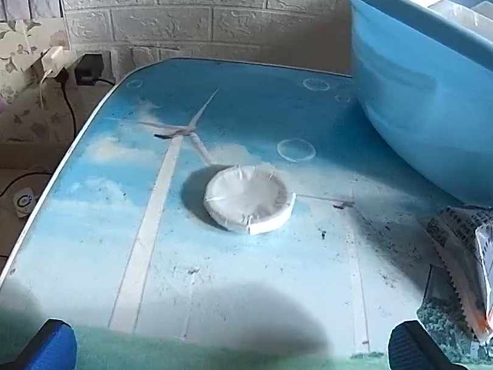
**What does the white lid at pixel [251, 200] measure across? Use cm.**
3.8

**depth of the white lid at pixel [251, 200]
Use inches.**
6.2

